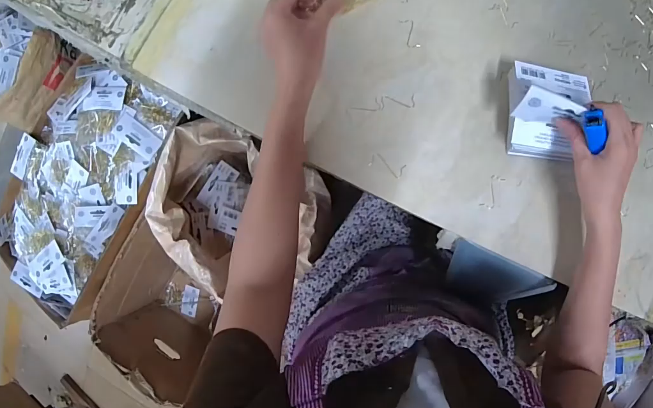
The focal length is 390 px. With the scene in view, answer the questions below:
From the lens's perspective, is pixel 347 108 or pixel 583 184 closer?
pixel 583 184

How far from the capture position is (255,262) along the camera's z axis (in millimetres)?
357

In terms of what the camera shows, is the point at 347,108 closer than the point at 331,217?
Yes

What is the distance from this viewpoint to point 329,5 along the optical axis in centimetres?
37.3

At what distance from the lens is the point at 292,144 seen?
0.37 metres

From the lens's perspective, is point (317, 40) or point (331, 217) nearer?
point (317, 40)

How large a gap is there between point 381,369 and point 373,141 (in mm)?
242

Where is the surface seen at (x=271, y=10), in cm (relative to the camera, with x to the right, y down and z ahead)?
(-5.7, -19.3, 35.6)

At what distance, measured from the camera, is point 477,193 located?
1.348ft

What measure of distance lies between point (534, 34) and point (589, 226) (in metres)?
0.25

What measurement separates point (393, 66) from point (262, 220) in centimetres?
22.3

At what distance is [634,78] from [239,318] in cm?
57.1

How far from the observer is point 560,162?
39.8cm

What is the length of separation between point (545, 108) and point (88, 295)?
0.90m

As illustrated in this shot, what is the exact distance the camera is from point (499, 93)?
408mm

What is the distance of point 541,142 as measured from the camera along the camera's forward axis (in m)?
0.38

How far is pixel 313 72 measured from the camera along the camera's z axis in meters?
0.37

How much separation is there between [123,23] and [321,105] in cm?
30.1

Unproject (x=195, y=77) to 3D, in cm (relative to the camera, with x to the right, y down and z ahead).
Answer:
(-15.8, -14.6, 43.2)

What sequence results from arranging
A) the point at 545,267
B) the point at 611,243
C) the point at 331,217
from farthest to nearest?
the point at 331,217
the point at 545,267
the point at 611,243

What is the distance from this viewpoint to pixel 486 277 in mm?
469

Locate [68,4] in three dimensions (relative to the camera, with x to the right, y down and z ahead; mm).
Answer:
(-406, -284, 445)

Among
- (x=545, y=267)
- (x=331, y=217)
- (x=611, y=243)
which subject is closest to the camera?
(x=611, y=243)
